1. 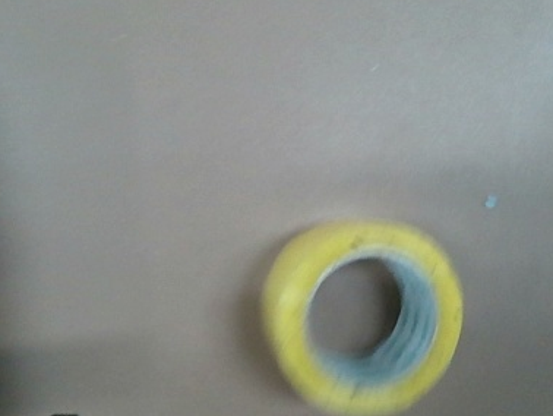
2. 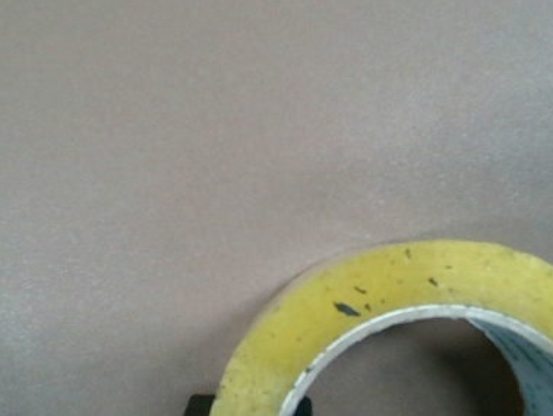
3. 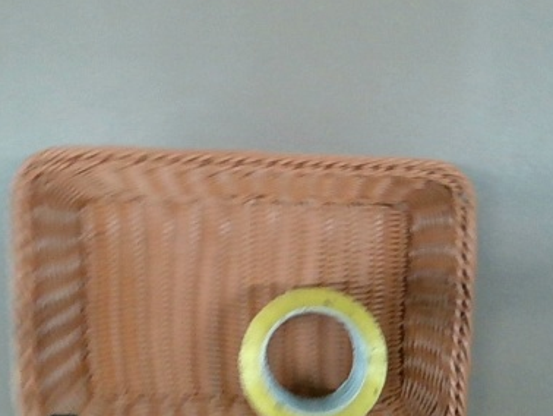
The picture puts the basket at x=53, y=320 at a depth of 17 in.
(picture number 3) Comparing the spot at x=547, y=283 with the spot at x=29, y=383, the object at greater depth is the spot at x=547, y=283.
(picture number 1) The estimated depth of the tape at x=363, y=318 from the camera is 14 in.
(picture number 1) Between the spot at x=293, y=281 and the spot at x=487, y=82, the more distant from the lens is the spot at x=487, y=82.
